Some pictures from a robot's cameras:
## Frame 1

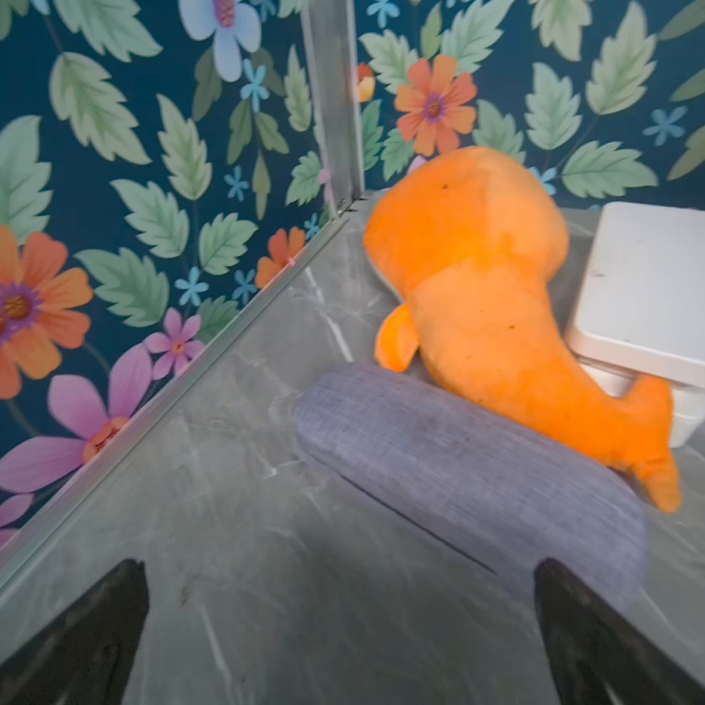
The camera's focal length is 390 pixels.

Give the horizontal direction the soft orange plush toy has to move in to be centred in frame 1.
Left
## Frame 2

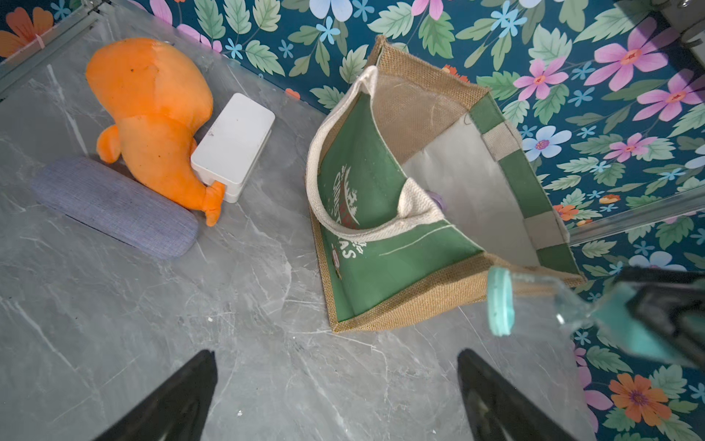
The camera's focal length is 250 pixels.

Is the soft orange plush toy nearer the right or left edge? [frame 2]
Left
